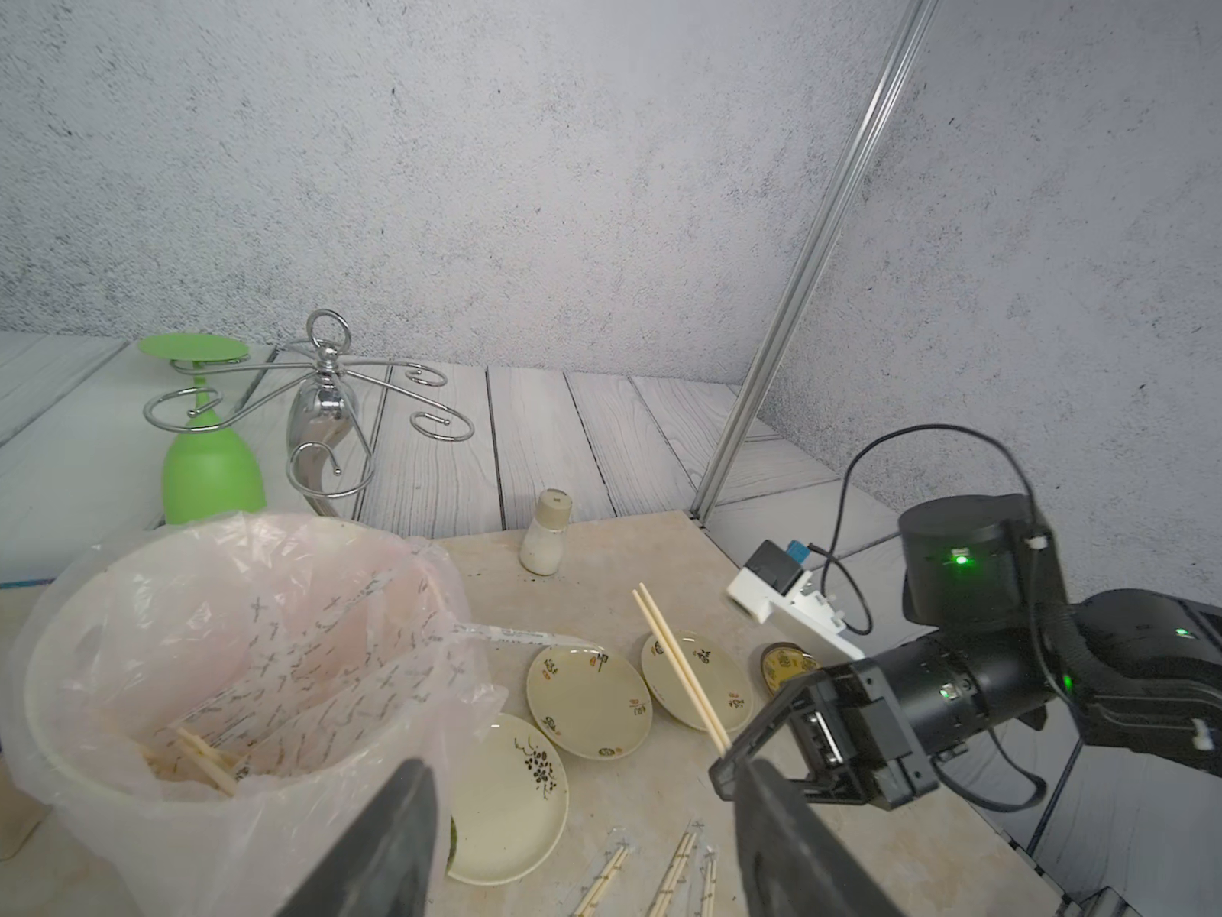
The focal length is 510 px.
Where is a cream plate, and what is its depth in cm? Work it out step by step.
Pixel: (586, 689)
Edges: (527, 695), (651, 712)
Apparent size = sqrt((651 - 527)^2 + (712 - 695)^2) = 125 px
Physical size: about 14.6 cm
Distance from the camera = focal length * physical size / apparent size = 510 * 14.6 / 125 = 59.6 cm
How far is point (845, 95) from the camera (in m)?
0.711
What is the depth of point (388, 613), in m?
0.333
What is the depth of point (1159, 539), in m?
0.543
